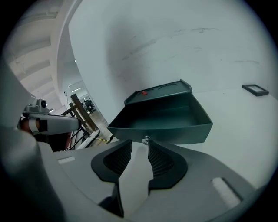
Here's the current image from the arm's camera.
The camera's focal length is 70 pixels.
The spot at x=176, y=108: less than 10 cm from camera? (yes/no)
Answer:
no
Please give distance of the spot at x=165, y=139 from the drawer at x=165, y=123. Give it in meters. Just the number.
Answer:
0.071
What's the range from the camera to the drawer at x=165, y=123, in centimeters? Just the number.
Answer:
18.3
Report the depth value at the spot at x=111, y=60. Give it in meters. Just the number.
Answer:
0.332
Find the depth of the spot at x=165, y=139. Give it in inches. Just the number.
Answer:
4.7
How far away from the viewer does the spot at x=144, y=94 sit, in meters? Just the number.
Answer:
0.290
